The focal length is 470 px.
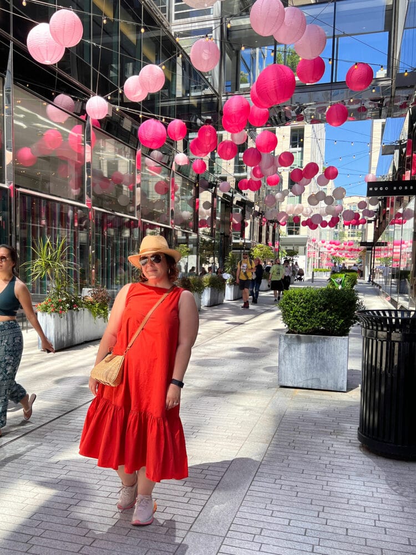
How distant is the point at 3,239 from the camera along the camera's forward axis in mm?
10297

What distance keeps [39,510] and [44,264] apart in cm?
649

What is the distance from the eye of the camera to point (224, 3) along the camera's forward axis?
67.2 ft

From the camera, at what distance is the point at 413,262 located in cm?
1267

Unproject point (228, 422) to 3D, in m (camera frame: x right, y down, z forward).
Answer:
(0.21, 1.53, 4.99)

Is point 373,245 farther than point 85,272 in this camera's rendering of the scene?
Yes

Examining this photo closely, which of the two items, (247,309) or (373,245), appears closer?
(247,309)

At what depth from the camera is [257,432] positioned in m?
4.69

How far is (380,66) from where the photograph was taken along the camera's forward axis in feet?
45.3

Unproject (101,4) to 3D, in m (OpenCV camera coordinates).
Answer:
(-3.22, -8.24, 14.30)

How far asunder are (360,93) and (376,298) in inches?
453

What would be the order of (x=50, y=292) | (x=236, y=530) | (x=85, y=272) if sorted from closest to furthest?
(x=236, y=530) → (x=50, y=292) → (x=85, y=272)

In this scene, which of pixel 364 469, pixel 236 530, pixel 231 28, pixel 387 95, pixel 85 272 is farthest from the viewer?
pixel 231 28

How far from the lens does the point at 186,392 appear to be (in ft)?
20.0

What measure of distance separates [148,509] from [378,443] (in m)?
2.14

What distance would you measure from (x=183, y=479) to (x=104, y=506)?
70 cm

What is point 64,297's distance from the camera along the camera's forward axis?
905cm

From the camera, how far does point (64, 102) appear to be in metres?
12.6

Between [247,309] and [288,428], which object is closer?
[288,428]

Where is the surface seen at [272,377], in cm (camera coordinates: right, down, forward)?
(94, 147, 698)

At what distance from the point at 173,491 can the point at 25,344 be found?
21.5 ft

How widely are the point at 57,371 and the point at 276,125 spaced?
584 inches

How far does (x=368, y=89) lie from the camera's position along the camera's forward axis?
55.8 ft
